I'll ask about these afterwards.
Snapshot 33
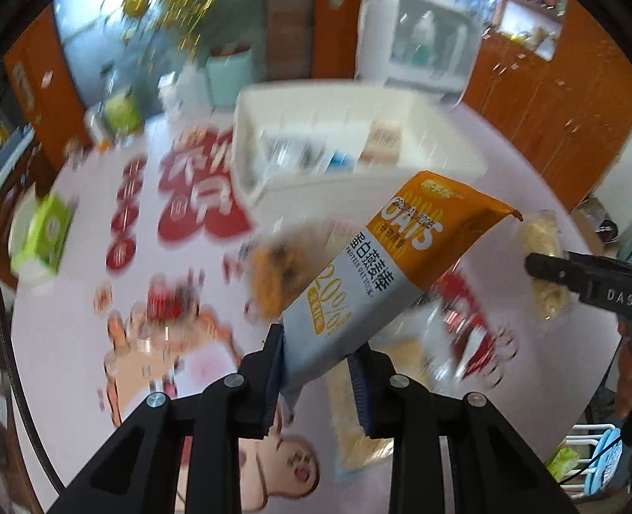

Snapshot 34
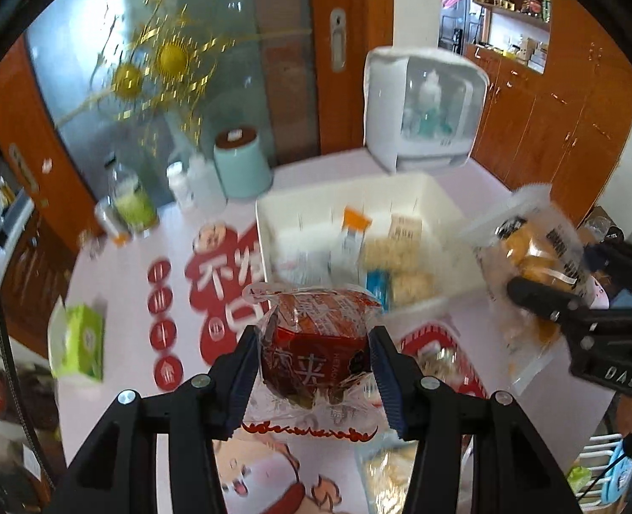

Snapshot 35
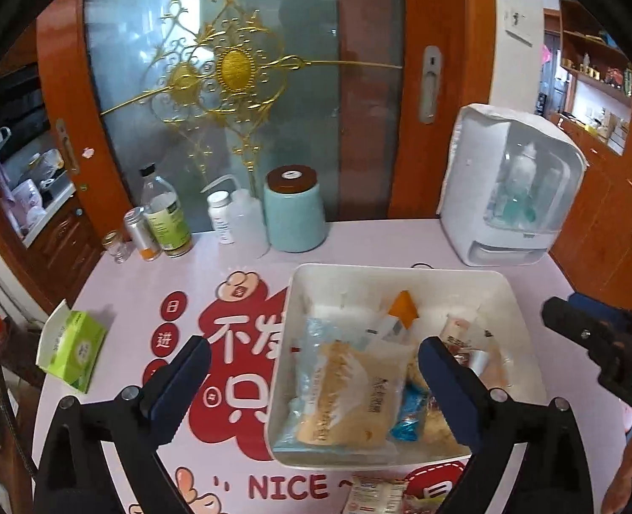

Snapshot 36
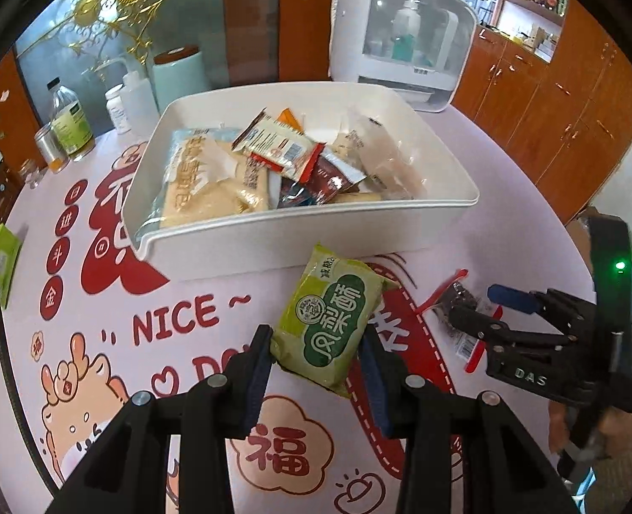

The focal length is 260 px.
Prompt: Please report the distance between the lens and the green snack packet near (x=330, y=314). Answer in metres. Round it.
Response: Somewhere near 0.11 metres.

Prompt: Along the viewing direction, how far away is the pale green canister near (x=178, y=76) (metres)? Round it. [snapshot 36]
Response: Close to 0.32 metres.

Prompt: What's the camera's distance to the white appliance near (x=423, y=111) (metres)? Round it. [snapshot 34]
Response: 0.45 metres, roughly.

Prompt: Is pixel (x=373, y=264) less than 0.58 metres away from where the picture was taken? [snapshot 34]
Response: yes

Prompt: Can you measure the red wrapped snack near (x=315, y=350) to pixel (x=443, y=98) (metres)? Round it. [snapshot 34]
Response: ~0.58 metres

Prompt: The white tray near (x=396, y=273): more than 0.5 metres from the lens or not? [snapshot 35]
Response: no

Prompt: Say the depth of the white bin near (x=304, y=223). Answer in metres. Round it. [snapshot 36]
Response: Somewhere near 0.18 metres.

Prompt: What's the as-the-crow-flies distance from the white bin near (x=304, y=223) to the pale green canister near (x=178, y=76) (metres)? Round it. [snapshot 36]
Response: roughly 0.39 metres

